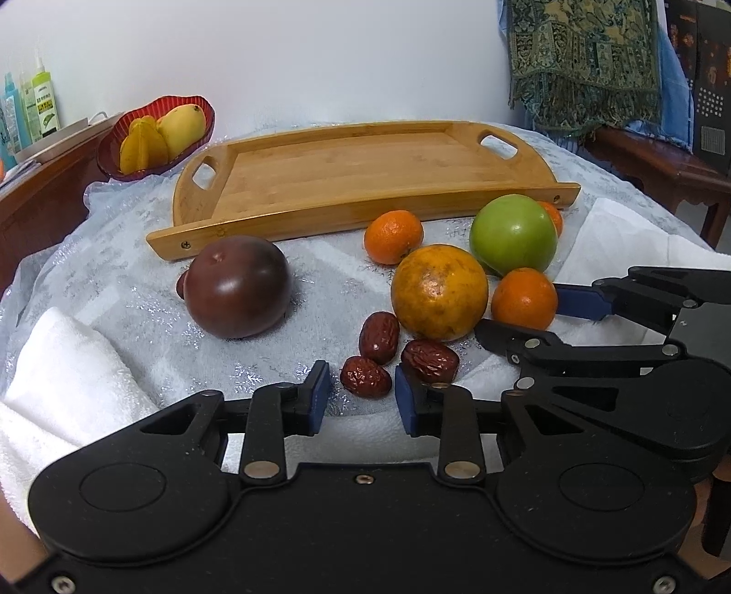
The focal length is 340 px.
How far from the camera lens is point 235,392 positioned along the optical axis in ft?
0.545

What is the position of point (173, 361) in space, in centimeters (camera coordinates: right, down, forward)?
(-11.4, 3.9, 17.8)

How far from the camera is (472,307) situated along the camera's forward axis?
0.537 ft

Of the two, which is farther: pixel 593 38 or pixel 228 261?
pixel 593 38

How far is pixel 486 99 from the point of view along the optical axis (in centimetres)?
73.1

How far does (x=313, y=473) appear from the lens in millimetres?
61

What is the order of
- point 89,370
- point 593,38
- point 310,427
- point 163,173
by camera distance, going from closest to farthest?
point 310,427 < point 89,370 < point 163,173 < point 593,38

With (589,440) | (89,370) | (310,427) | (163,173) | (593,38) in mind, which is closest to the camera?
(589,440)

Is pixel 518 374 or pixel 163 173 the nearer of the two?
pixel 518 374

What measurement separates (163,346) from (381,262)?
0.501ft

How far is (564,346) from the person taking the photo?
0.403 ft

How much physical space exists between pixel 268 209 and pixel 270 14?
0.616 metres

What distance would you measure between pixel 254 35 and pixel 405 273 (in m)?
0.702

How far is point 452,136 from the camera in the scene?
0.438 m

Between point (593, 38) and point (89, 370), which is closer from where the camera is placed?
point (89, 370)

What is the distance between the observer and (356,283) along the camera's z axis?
0.729 ft

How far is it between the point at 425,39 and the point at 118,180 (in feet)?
2.292

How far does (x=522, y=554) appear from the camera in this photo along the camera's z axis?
3.8 centimetres

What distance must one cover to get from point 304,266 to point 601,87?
901 mm

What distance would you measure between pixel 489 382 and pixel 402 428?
5.1 cm

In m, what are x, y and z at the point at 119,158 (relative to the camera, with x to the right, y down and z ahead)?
(-0.405, -0.225, 0.422)

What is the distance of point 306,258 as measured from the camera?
24.0cm

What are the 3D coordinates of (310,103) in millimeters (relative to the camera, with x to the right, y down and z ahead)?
(-124, -433, 674)
